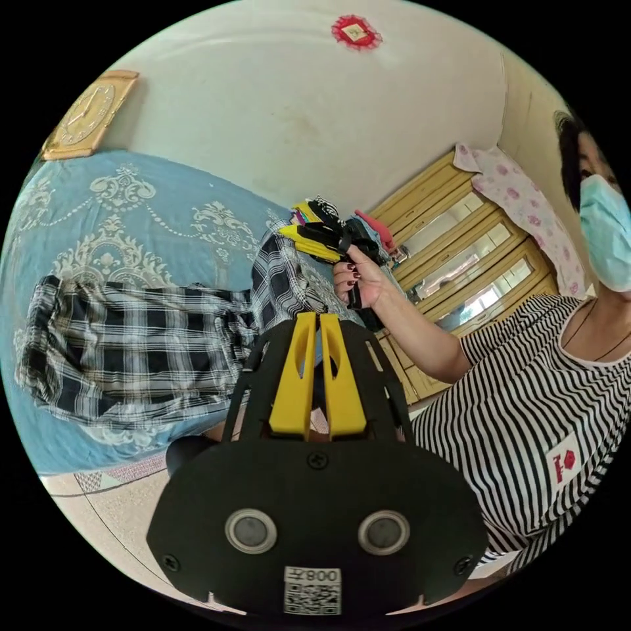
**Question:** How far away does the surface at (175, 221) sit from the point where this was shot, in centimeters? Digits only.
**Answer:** 47.6

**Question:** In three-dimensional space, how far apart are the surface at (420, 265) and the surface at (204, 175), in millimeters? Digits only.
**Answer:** 2004

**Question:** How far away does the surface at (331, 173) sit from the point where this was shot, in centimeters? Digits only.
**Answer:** 123.1

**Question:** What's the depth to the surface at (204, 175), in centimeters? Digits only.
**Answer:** 73.3

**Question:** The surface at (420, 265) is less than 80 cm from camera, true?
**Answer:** Nope

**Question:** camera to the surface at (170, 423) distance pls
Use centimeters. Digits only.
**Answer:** 23.8

